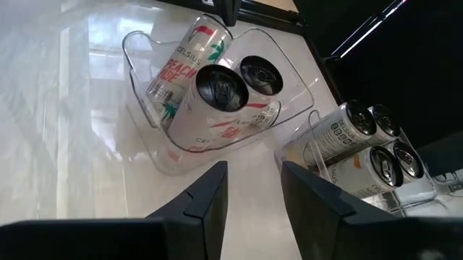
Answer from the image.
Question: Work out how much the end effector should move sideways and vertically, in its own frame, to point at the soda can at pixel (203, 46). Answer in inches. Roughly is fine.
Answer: 2 inches left, then 2 inches up

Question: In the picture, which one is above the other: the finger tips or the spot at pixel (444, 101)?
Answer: the spot at pixel (444, 101)

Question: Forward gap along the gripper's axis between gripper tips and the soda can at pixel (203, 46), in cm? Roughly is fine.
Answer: approx. 22 centimetres

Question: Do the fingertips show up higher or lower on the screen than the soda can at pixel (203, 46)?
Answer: lower

